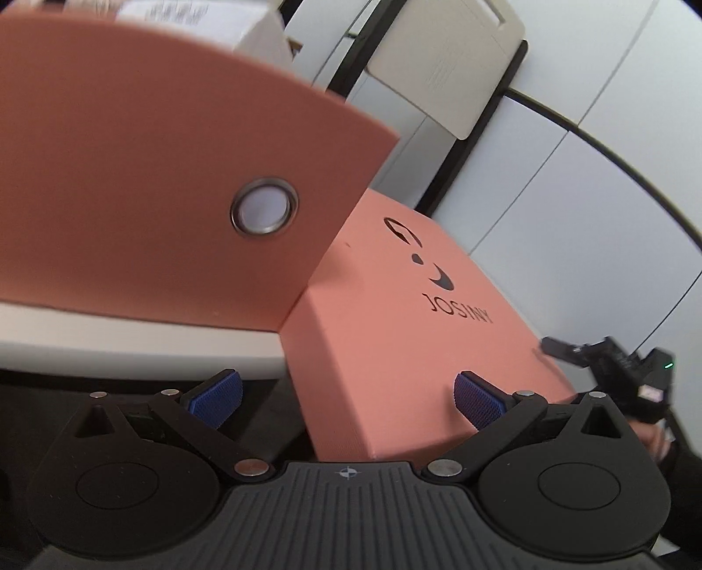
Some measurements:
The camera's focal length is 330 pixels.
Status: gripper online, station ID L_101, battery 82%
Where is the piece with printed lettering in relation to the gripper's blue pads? Between the two blue pads
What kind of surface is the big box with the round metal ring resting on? It is resting on a white surface with a rounded edge.
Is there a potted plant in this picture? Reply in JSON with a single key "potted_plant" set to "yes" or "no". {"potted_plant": "no"}
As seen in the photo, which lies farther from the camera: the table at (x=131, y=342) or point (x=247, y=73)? table at (x=131, y=342)
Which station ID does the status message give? L_101
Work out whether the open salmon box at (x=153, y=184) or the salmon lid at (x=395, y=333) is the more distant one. salmon lid
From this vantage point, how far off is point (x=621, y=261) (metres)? 0.400
